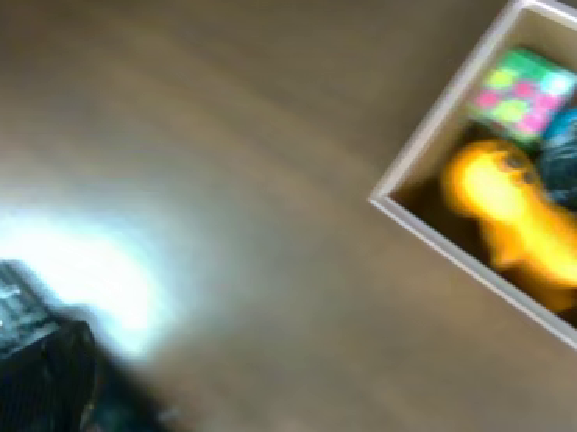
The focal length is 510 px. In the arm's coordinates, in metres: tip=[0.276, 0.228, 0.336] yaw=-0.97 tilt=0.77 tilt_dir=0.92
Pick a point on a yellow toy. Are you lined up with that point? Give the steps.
Yellow toy: pixel (538, 240)
Going straight down, the gripper lands at: (466, 327)
Error right in the image ≈ 0.058 m
Error up in the image ≈ 0.058 m
Image right, in the arm's axes = (cos(yaw), sin(yaw)) = (cos(-0.97), sin(-0.97)) = (0.565, -0.825)
Image up, in the arm's axes = (-sin(yaw), cos(yaw)) = (0.825, 0.565)
Move = error right × image right + error up × image up = 0.058 × (0.565, -0.825) + 0.058 × (0.825, 0.565) = (0.081, -0.015) m
Target = tip + move = (0.276, 0.228) + (0.081, -0.015) = (0.357, 0.213) m
Distance to move = √(0.081² + (-0.015)²) = 0.082 m
Lined up (within 0.02 m)? 0.082 ≥ 0.02, so no
